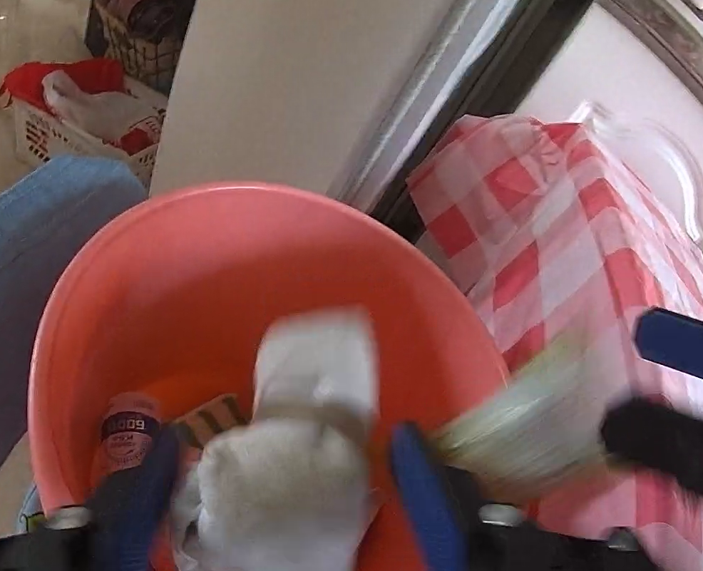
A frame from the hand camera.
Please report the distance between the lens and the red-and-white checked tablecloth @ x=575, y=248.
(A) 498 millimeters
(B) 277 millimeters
B
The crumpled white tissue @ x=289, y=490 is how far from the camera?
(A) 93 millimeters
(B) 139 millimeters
A
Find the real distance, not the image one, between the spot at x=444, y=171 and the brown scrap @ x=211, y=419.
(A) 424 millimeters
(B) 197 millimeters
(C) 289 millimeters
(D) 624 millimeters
A
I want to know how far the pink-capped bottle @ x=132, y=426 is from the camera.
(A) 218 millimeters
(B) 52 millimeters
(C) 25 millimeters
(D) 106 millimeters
A
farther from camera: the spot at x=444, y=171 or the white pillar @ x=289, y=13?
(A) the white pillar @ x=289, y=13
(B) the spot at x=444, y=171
B
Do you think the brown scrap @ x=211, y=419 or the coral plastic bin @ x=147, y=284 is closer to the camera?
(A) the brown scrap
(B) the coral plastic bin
B
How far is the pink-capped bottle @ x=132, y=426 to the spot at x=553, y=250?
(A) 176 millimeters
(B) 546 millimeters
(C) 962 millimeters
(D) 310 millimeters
D
